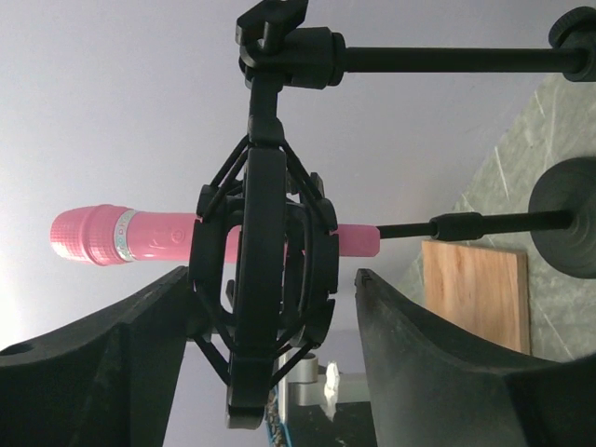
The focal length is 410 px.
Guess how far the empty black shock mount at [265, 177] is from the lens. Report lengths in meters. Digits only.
0.102
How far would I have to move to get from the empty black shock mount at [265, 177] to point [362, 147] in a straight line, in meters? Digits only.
0.381
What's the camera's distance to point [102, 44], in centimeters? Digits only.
31.9
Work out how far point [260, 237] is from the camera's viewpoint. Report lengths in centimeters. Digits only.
9.8
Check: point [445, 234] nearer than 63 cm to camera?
Yes.
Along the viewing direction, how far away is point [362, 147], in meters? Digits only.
0.466
